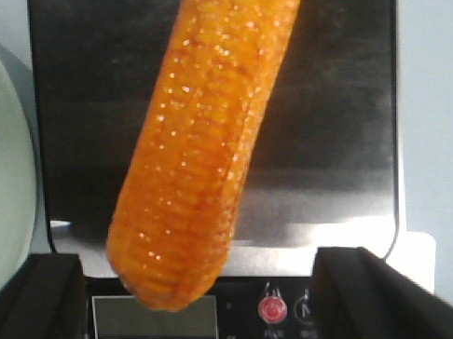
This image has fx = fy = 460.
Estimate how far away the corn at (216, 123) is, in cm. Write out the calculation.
Actual span ≈ 3.4 cm
Opposite edges: (150, 104), (256, 135)
Span in the image = sqrt((256 - 150)^2 + (135 - 104)^2) = 110 px
Distance = focal length * actual span / span in the image = 460 * 3.4 / 110 = 14.2 cm
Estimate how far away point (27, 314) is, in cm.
8.2
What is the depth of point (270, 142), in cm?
17.2
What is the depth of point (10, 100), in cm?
20.8
